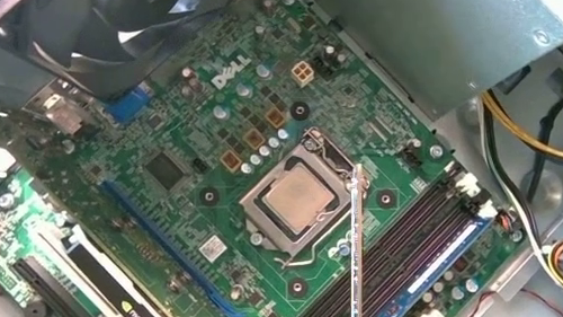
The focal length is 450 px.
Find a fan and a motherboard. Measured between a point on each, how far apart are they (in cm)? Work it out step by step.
Fan: pixel (110, 0), depth ≈ 16.1 cm
Motherboard: pixel (168, 230), depth ≈ 26.5 cm
Gap across the image ≈ 9.6 cm
Depth gap = 26.5 - 16.1 = 10.4 cm
Straight-line distance = √(gap across the image² + depth gap²) = √(9.6² + 10.4²) = 14.2 cm
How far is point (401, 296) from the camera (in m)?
0.255
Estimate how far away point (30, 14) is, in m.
0.137
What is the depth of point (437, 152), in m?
0.279
